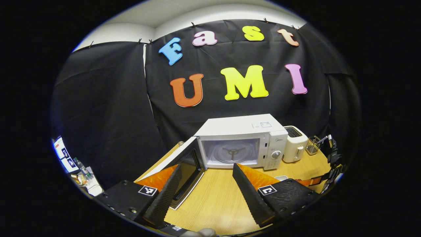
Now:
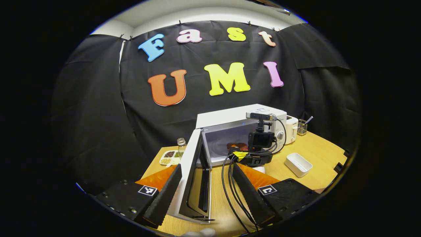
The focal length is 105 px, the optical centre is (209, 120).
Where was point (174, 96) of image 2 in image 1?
[192, 99]
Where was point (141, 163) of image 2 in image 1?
[160, 153]
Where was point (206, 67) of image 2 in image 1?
[222, 71]
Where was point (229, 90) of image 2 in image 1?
[244, 95]
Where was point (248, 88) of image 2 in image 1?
[266, 94]
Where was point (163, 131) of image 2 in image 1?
[182, 129]
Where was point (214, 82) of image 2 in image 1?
[230, 87]
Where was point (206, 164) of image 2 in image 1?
[199, 165]
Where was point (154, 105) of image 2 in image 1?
[175, 105]
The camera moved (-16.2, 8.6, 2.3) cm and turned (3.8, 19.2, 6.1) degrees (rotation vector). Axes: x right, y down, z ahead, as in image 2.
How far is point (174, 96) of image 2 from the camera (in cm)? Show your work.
In image 1: (192, 99)
Lens distortion: too large to triangulate
Estimated depth ≈ 72.7 cm
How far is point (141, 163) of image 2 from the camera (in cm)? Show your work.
In image 1: (160, 153)
Lens distortion: too large to triangulate
Estimated depth ≈ 69.9 cm
